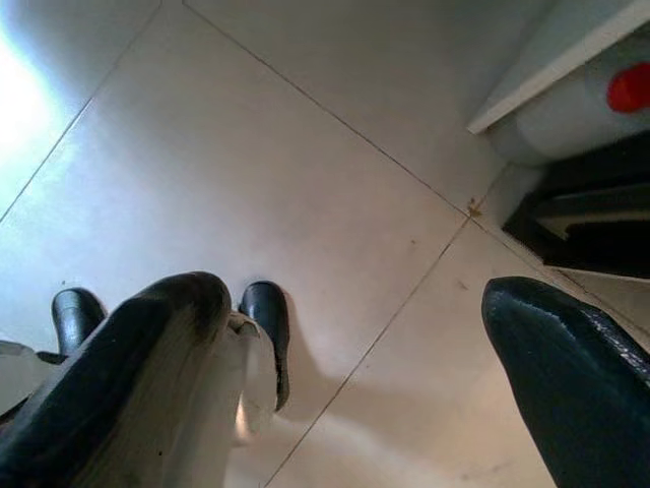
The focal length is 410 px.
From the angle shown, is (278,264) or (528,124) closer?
(528,124)

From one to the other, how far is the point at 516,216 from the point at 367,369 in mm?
321

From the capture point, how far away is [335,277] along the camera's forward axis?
0.628 m

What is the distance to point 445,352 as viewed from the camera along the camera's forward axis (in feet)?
2.033

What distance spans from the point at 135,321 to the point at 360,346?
0.588m

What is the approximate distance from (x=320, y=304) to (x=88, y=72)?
49.5 centimetres

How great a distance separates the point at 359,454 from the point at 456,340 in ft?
0.763

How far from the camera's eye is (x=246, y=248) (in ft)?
2.055

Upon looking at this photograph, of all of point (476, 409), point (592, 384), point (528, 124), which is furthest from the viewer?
point (476, 409)

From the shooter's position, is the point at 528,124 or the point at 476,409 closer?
the point at 528,124

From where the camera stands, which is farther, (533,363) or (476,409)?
(476,409)

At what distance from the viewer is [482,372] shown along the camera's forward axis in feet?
2.036

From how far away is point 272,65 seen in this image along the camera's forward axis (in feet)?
2.015

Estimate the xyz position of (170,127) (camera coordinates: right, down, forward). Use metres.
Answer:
(-0.234, -0.169, 0.621)

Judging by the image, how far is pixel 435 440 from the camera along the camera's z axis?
63.0 cm

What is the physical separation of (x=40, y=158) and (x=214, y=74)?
0.979 feet

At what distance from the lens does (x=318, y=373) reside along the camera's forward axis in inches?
24.95

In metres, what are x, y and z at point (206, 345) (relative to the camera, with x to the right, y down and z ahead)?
(-0.027, 0.024, 0.093)

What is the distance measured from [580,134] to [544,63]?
10.8cm

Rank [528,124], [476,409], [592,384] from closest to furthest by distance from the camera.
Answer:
[592,384] → [528,124] → [476,409]

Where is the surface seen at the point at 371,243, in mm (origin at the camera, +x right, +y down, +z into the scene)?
(69, 6, 622)

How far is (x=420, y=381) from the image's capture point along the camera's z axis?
0.623 metres

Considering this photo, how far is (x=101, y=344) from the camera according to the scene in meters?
0.064
